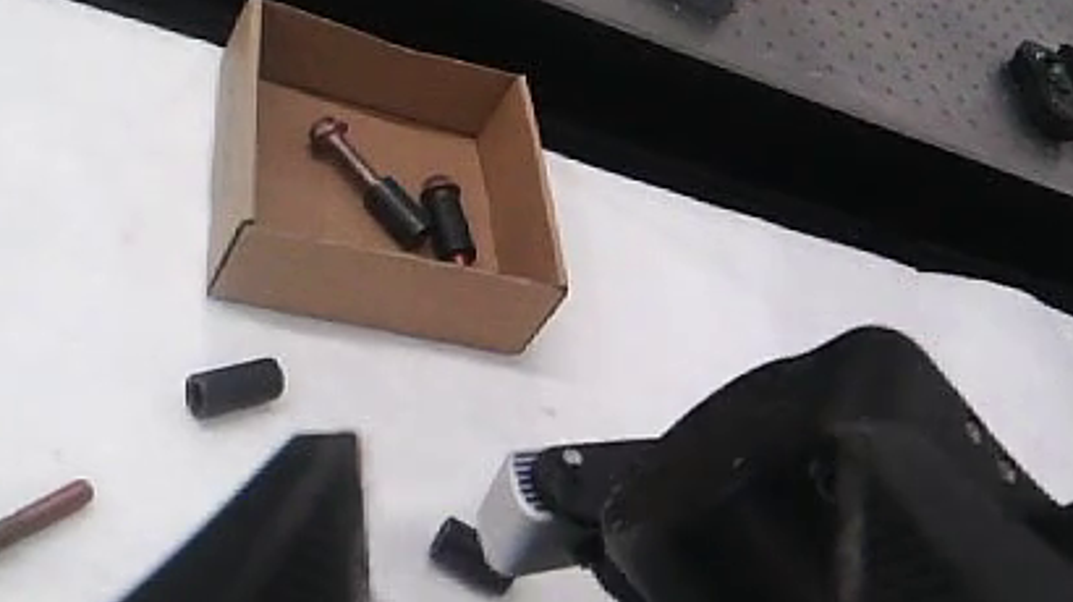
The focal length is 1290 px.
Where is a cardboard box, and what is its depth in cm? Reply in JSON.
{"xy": [297, 239], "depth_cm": 51.8}
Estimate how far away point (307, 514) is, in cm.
9.8
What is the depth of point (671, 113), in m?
0.795
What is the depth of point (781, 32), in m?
0.844
